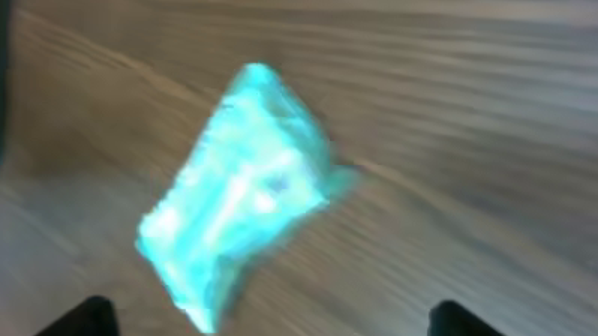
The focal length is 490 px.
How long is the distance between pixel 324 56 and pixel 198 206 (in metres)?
0.10

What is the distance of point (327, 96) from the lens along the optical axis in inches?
9.19

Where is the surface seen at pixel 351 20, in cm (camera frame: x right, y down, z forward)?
(2.4, -6.8, 22.1)

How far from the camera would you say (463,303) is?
0.21 meters

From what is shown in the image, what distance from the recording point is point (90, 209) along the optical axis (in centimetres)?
36.1

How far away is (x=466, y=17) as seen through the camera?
0.19m

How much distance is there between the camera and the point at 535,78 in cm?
18.2

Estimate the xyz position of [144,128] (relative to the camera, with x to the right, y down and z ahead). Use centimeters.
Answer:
(-10.1, -2.6, 31.4)

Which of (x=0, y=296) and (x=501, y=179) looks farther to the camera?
(x=0, y=296)

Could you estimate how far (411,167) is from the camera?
8.45 inches

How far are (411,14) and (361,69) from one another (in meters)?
0.03

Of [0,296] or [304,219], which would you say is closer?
[304,219]

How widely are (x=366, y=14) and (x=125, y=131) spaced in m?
0.19

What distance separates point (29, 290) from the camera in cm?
43.5

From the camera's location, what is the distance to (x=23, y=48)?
391 millimetres

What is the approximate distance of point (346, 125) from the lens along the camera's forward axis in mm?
230

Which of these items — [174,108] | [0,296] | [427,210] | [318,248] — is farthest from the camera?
[0,296]

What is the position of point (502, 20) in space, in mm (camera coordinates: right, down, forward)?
(78, -56, 186)

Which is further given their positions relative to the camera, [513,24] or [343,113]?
[343,113]

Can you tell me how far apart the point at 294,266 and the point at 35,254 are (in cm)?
28.3

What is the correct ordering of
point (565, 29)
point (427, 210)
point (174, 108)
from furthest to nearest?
point (174, 108), point (427, 210), point (565, 29)

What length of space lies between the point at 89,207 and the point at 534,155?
1.001 feet

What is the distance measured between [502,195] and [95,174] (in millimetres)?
278
